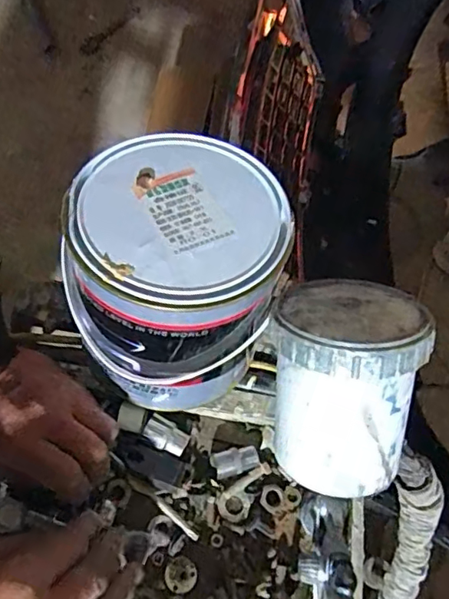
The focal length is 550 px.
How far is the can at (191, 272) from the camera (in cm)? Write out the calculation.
Opposite edges: (177, 132), (177, 411)
True size ≈ 21.7 cm
Size in pixels = 411 - 132 = 279 px
Depth = focal length * true size / size in pixels = 550 * 21.7 / 279 = 42.8 cm
